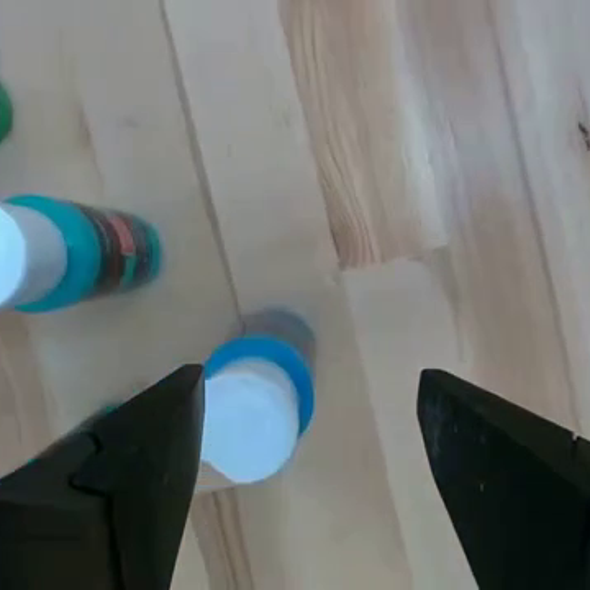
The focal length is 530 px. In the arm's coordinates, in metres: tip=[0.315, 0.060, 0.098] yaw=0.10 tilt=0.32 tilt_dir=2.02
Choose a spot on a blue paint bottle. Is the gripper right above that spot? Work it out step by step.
Blue paint bottle: at (251, 410)
Spot straight below the gripper: (320, 326)
Gap right in the image ≈ -0.015 m
Gap up in the image ≈ -0.009 m
Image right, in the arm's axes = (cos(yaw), sin(yaw)) = (cos(0.10), sin(0.10)) = (0.995, 0.100)
Image up, in the arm's axes = (-sin(yaw), cos(yaw)) = (-0.100, 0.995)
Move = gap right · image right + gap up · image up = -0.015 · (0.995, 0.100) + (-0.009) · (-0.100, 0.995) = (-0.014, -0.010) m
Target = tip + move = (0.315, 0.060) + (-0.014, -0.010) = (0.301, 0.050) m
Length of the move = √((-0.014)² + (-0.010)²) = 0.017 m
Lined up (within 0.02 m)? 0.017 < 0.02, so yes
